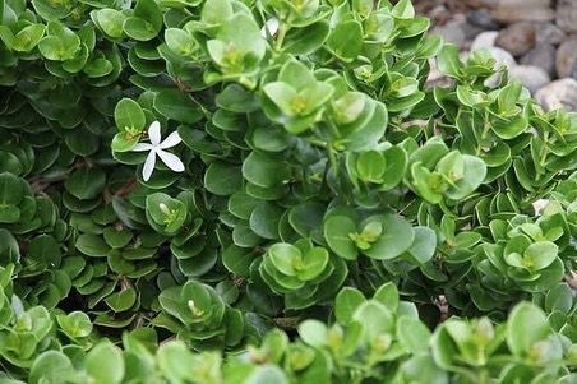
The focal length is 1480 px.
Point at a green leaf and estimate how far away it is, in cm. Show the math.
Pixel: (521, 327)
Opposite edges: (516, 355), (534, 305)
Size in pixels = √((534 − 516)² + (355 − 305)²) = 53 px
Physical size ≈ 3.1 cm
Depth = focal length × physical size / size in pixels = 1480 × 3.1 / 53 = 86.6 cm
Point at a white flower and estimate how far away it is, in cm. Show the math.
Pixel: (160, 151)
Opposite edges: (149, 177), (157, 121)
Size in pixels = √((157 − 149)² + (177 − 121)²) = 57 px
Physical size ≈ 4.2 cm
Depth = focal length × physical size / size in pixels = 1480 × 4.2 / 57 = 109.1 cm
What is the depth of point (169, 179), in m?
1.120
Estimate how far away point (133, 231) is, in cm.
116.7
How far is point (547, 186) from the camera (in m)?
1.139
